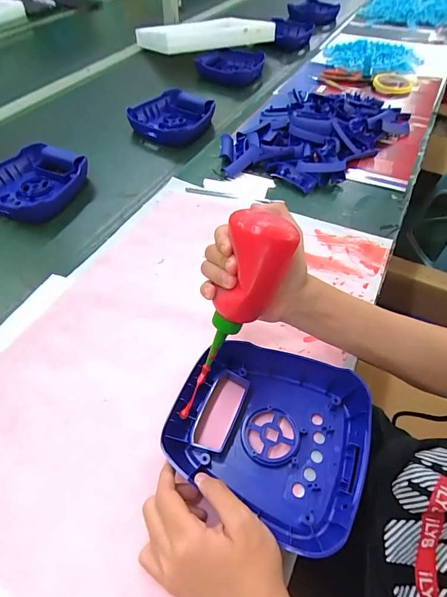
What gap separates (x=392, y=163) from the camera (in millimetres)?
669

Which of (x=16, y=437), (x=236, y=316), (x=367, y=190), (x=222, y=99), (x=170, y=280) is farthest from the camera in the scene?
(x=222, y=99)

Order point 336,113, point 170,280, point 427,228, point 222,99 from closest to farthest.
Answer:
point 170,280 < point 336,113 < point 222,99 < point 427,228

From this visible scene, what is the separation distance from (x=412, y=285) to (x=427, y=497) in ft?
2.589

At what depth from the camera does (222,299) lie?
316mm

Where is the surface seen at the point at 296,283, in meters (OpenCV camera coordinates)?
(0.068, -0.014, 0.324)

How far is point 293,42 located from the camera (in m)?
1.022

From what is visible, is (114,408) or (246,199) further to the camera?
(246,199)

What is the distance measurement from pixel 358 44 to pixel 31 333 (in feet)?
3.659

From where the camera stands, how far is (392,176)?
2.132 feet

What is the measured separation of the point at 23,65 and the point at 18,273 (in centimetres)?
145.9

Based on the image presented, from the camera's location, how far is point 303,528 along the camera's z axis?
30.1cm

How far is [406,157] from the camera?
2.276 ft

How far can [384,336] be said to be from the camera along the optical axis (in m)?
0.349

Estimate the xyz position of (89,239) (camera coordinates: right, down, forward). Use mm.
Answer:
(-218, -95, 563)

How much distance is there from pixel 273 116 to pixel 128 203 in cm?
36.7

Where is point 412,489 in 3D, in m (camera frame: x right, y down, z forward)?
(0.214, 0.216, 0.396)

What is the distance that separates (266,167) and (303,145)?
8.7cm

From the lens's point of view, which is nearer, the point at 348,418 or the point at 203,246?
the point at 348,418

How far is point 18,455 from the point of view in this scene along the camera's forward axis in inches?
13.58

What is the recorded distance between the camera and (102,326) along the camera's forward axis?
44.4cm

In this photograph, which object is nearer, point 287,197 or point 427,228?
point 287,197

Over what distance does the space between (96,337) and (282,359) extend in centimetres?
22.8
